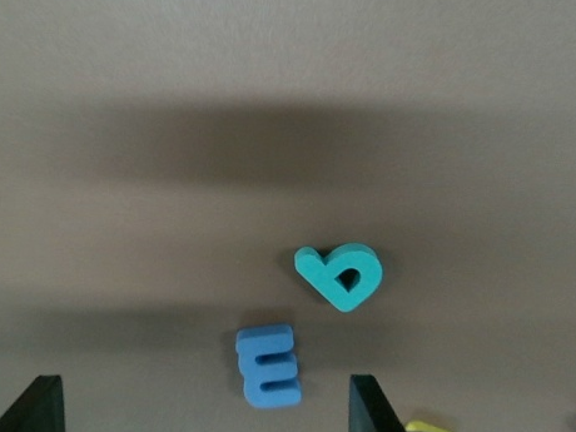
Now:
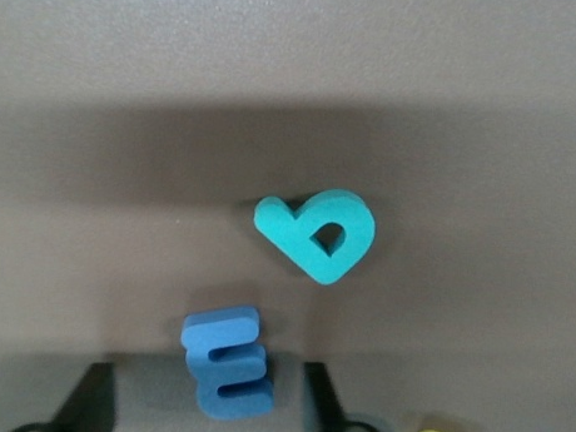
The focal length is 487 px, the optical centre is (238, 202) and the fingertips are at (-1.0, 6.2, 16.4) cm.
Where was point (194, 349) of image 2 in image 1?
[244, 355]
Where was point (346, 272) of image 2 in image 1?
[360, 303]
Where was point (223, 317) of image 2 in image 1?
[267, 332]
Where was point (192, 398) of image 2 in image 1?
[240, 390]
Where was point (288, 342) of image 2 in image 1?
[314, 350]
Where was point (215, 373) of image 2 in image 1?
[259, 373]
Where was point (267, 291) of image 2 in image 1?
[300, 313]
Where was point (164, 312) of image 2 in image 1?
[222, 326]
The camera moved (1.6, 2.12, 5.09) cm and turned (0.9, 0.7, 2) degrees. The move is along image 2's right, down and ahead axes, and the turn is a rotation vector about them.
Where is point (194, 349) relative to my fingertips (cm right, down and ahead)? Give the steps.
Match in image 1: (244, 355)
Lens distortion: small
Corrected for the turn = (244, 355) rotated by (-0.9, -0.7, -2) degrees = (244, 363)
Parallax in x = 244 − 194 = 50 px
Pixels from centre = 244 − 238 = 6 px
Depth = (focal length × move right − pixels from centre × move ahead) / parallax = (487 × 1.6 − 6 × 5.09) / 50 = (779.2 − 30.54) / 50 = 748.66 / 50 = 15.0 cm
Right of the camera = (x − centre x) × depth / focal length = (194 − 238) × 15.0 / 487 = -1.4 cm
Down from the camera = (y − centre y) × depth / focal length = (349 − 202) × 15.0 / 487 = 4.5 cm
From the fingertips = (right, down, depth) − fingertips = (-1.4, 4.5, 15.0) − (-1.0, 6.2, 16.4) = (-0.4, -1.7, -1.4) cm
Would closing now pinch that exact spot? maybe
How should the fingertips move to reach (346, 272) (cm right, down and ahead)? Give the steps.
Match in image 1: (360, 303)
Lens distortion: small
Corrected for the turn = (360, 303) rotated by (-0.9, -0.7, -2) degrees = (358, 306)
Parallax in y = 306 − 272 = 34 px
Pixels from centre = 306 − 202 = 104 px
Depth = (focal length × move down − pixels from centre × move ahead) / parallax = (487 × 2.12 − 104 × 5.09) / 34 = (1032.44 − 529.36) / 34 = 503.08 / 34 = 14.8 cm
Right of the camera = (x − centre x) × depth / focal length = (346 − 238) × 14.8 / 487 = 3.3 cm
Down from the camera = (y − centre y) × depth / focal length = (272 − 202) × 14.8 / 487 = 2.1 cm
From the fingertips = (right, down, depth) − fingertips = (3.3, 2.1, 14.8) − (-1.0, 6.2, 16.4) = (4.3, -4.1, -1.6) cm
Would closing now pinch that exact spot? no
